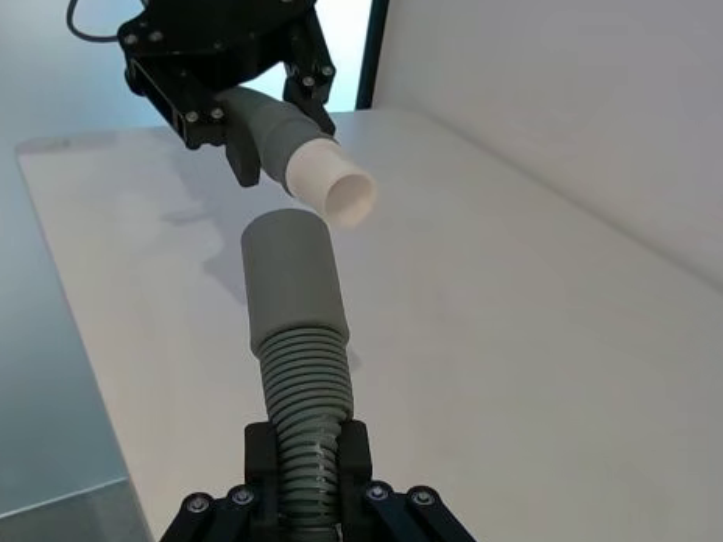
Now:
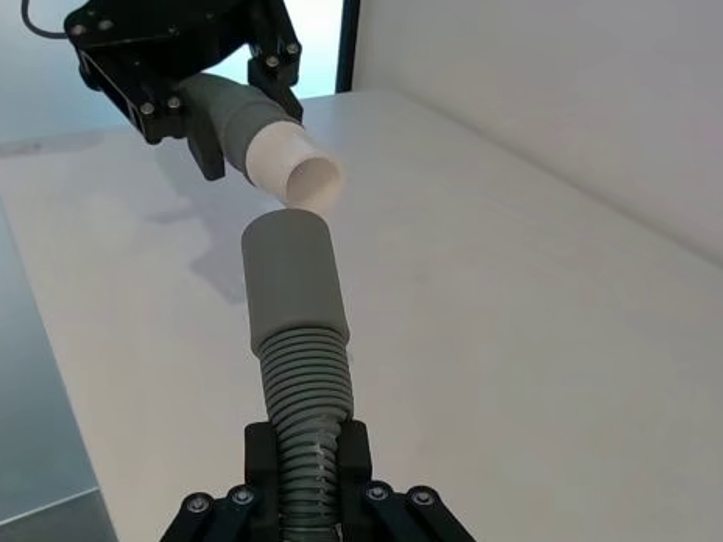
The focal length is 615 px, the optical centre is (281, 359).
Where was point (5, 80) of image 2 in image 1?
[36, 78]
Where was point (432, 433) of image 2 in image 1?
[451, 441]
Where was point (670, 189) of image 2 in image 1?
[683, 220]
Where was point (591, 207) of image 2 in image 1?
[605, 234]
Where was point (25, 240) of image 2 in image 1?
[54, 234]
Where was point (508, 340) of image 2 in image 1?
[525, 356]
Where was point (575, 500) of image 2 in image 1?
[590, 511]
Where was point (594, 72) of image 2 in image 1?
[613, 104]
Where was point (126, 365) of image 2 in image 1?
[154, 359]
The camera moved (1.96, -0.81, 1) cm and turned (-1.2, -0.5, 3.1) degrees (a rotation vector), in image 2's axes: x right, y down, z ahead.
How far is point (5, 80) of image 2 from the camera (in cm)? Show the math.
In image 1: (36, 78)
Lens distortion: small
With the camera's turn undone = (36, 78) rotated by (1.2, 0.5, -3.1) degrees = (25, 77)
Parallax in x = 25 − 5 = 20 px
Pixels from centre = 25 − 281 = -256 px
Depth = (focal length × move right − pixels from centre × move ahead) ÷ parallax = (615 × 1.96 − (-256) × 1) ÷ 20 = (1205.4 − (-256)) ÷ 20 = 1461.4 ÷ 20 = 73.1 cm
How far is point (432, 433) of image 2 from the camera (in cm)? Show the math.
In image 1: (451, 441)
Lens distortion: small
With the camera's turn undone = (451, 441) rotated by (1.2, 0.5, -3.1) degrees = (460, 419)
Parallax in x = 460 − 432 = 28 px
Pixels from centre = 460 − 281 = 179 px
Depth = (focal length × move right − pixels from centre × move ahead) ÷ parallax = (615 × 1.96 − 179 × 1) ÷ 28 = (1205.4 − 179) ÷ 28 = 1026.4 ÷ 28 = 36.7 cm
